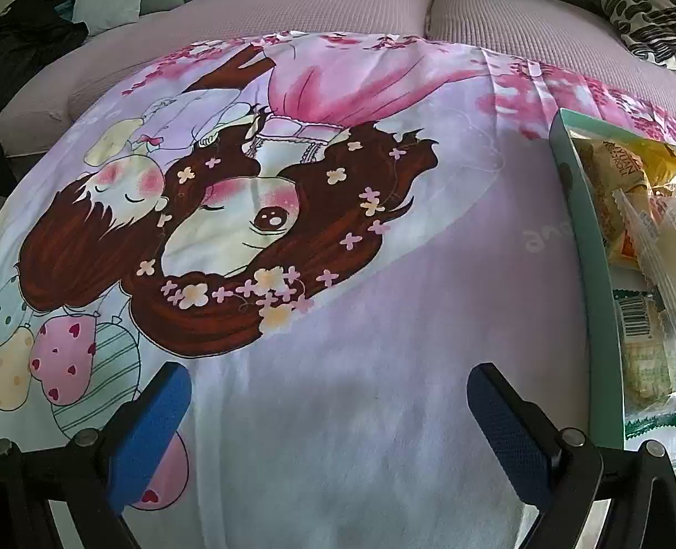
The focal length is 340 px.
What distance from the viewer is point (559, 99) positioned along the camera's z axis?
233 mm

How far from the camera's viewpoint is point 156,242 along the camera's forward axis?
0.613ft

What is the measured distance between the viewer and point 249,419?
13.2cm

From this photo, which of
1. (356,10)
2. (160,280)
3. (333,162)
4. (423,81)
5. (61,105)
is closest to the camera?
(160,280)

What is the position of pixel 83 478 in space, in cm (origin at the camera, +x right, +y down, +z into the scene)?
(-5.3, 4.4, 4.7)

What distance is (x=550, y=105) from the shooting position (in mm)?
228

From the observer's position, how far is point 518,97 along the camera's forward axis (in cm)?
23.5

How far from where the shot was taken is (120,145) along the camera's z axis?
23.6 cm

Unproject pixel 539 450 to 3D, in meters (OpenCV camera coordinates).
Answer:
(0.048, 0.042, 0.062)

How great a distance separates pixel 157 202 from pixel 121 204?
33 millimetres

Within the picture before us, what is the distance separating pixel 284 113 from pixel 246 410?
8.24 inches

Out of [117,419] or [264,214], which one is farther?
[264,214]

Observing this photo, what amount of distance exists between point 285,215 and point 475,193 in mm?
111

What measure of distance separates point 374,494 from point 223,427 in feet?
0.227

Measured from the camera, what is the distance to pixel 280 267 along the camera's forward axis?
0.171m

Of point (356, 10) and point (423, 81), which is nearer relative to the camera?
point (423, 81)

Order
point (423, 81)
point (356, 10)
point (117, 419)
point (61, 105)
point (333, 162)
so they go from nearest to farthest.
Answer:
point (117, 419) → point (333, 162) → point (423, 81) → point (356, 10) → point (61, 105)

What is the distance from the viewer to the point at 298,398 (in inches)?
5.36

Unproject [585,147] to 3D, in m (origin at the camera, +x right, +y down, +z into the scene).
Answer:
(0.151, -0.076, 0.156)

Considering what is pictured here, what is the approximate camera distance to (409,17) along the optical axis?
431 millimetres

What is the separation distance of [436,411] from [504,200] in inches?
4.97

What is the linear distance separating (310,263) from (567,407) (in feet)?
0.470

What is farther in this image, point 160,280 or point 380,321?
point 160,280
